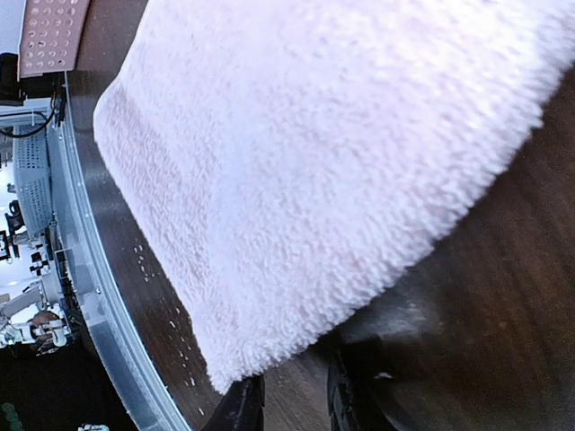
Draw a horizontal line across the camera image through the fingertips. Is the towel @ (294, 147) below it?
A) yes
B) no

B

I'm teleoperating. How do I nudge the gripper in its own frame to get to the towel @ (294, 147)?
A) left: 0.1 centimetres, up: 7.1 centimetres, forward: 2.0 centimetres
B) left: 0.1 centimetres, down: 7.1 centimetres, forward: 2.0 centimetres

A

